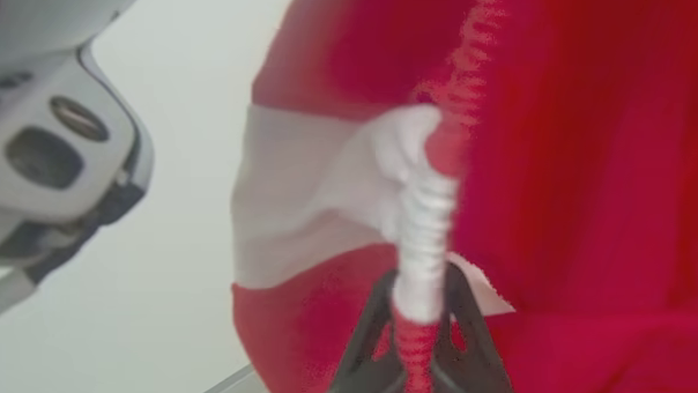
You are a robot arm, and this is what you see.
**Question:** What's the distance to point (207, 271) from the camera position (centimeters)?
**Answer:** Roughly 75.4cm.

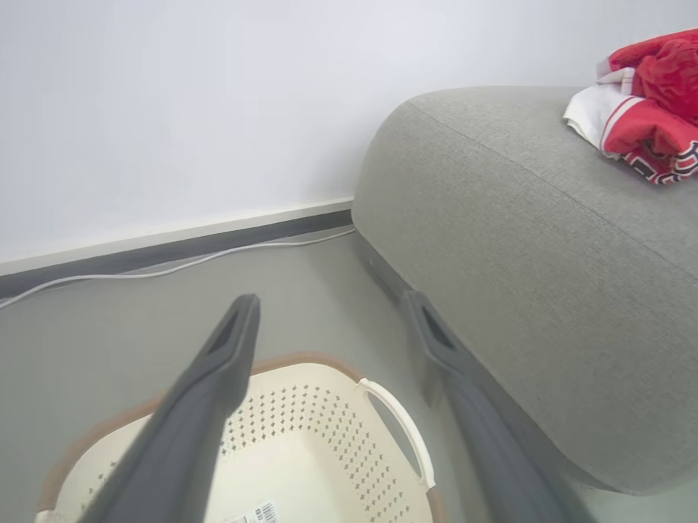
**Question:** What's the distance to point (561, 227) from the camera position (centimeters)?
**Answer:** Roughly 34.7cm.

